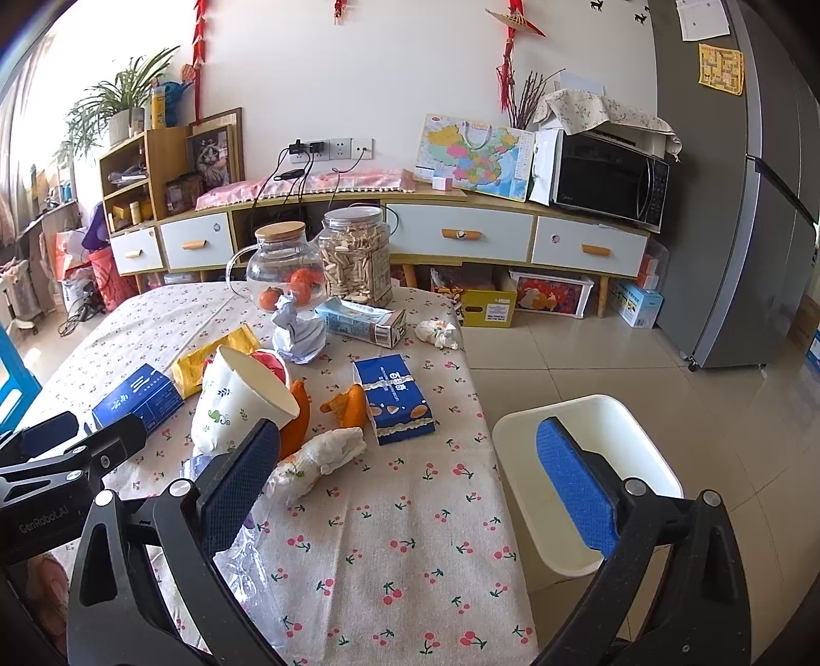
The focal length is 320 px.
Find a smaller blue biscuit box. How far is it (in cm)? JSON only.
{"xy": [395, 397], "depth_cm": 30.8}
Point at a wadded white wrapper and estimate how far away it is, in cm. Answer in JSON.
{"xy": [318, 461], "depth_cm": 22.6}
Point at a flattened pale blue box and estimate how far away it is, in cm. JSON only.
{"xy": [359, 319], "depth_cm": 39.9}
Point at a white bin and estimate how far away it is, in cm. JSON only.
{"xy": [636, 441], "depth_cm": 34.3}
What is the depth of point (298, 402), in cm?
26.7
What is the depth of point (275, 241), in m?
0.440
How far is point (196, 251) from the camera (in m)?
0.991
